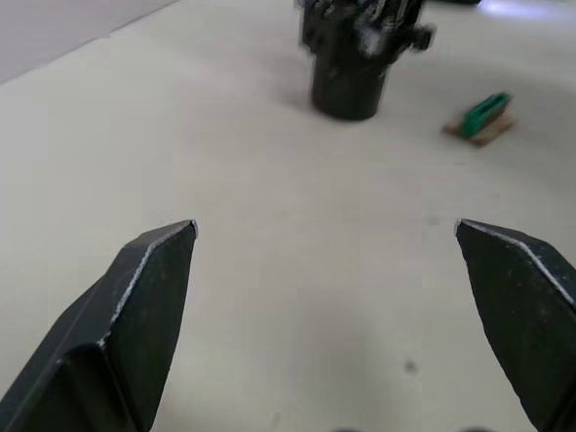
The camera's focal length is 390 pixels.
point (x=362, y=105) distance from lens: 24.9 centimeters
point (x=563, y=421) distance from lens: 6.3 centimeters
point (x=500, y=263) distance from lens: 8.1 centimeters
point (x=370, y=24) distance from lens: 20.7 centimeters
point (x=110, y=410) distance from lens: 6.3 centimeters
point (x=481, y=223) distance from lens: 9.5 centimeters
